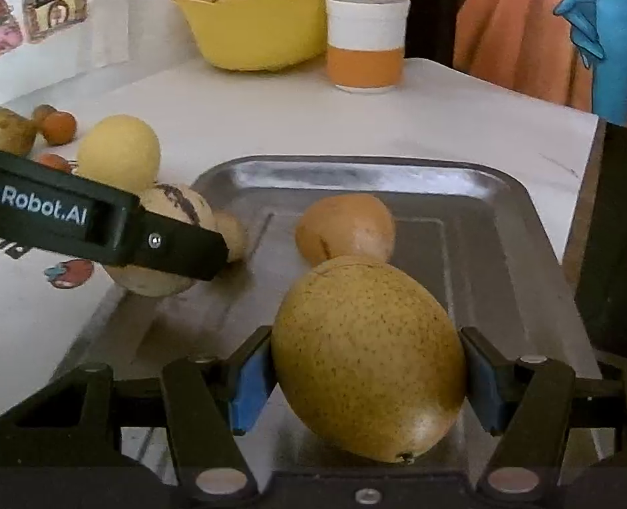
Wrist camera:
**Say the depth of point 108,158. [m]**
0.281

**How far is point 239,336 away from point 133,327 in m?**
0.049

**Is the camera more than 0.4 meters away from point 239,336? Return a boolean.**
False

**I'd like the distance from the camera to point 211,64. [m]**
0.573

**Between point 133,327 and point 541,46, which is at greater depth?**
point 541,46

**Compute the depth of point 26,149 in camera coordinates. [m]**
0.370

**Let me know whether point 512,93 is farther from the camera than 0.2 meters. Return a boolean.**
True

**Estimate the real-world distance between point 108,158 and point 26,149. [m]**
0.154

